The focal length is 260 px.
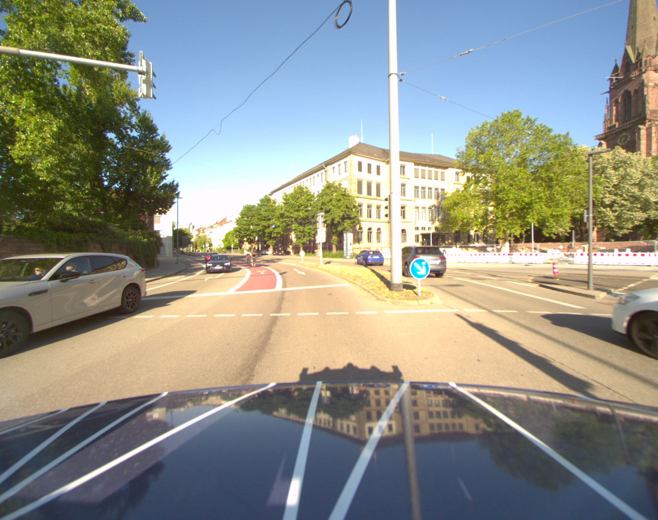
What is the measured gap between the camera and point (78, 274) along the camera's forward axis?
558 cm

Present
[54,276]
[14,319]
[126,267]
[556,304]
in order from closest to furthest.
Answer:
[14,319], [54,276], [126,267], [556,304]

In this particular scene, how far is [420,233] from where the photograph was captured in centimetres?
5490

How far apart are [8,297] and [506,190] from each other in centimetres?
4242

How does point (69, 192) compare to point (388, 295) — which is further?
point (69, 192)

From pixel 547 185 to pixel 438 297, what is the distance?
42362mm

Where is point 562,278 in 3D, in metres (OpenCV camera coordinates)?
(11.97, 0.95, 13.77)

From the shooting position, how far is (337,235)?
4303cm

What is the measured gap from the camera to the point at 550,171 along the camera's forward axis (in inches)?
1305

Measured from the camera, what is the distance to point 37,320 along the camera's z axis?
14.6 feet

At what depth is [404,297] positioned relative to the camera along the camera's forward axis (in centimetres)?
790

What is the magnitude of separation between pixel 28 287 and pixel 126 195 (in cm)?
2812

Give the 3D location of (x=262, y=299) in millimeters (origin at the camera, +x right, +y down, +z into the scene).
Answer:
(-2328, 1370, 8865)

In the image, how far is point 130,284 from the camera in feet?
22.4

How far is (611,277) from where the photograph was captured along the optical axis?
44.2 ft

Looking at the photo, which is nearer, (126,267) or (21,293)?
(21,293)

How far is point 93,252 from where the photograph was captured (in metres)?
14.8

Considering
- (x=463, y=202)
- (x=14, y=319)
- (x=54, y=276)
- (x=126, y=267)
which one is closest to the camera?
(x=14, y=319)

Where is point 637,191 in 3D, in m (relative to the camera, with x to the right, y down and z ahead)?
(41.64, -9.28, 36.31)

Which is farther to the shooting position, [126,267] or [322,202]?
[322,202]

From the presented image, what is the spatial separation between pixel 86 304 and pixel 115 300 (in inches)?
33.1

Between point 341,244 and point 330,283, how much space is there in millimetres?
39088

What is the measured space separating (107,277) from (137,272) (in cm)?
107
